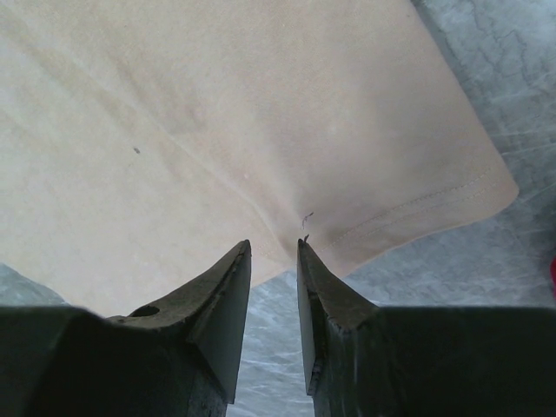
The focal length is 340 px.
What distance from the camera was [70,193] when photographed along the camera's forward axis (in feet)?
0.703

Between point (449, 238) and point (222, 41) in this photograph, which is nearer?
point (222, 41)

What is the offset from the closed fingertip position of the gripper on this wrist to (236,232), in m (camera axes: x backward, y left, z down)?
(-0.066, 0.025, -0.002)

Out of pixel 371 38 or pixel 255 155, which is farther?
pixel 255 155

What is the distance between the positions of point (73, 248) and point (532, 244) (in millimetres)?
303

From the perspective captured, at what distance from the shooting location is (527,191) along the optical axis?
167 millimetres

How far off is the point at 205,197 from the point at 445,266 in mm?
151

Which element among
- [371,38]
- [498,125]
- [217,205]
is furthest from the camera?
[217,205]

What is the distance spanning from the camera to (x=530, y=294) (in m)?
0.214

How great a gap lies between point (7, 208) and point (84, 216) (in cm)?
5.8

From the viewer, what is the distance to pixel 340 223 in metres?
0.186

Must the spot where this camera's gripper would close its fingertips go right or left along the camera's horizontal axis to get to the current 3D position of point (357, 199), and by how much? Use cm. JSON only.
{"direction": "right", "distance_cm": 4.2}

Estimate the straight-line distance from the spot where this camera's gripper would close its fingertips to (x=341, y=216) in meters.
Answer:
0.051

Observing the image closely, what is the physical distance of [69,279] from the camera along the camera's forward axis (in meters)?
0.282

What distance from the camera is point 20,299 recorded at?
31.7cm

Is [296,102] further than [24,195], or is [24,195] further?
[24,195]

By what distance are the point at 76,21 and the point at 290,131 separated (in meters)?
0.103

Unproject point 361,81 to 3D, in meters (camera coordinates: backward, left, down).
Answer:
(-0.138, -0.031, -0.051)

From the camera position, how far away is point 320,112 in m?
0.150

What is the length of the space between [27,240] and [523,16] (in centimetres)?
32.3

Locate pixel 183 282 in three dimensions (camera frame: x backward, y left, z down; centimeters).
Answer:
(-26.0, 7.7, 5.8)

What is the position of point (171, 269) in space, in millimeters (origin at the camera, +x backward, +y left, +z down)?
(-252, 84, 46)

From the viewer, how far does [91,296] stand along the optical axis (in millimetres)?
295

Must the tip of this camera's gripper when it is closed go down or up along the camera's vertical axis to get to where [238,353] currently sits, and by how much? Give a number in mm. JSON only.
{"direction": "down", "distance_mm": 32}

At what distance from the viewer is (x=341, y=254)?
0.196m

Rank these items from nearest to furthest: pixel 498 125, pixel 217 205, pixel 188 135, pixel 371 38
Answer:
pixel 371 38 → pixel 498 125 → pixel 188 135 → pixel 217 205

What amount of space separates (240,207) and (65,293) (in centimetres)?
20.7
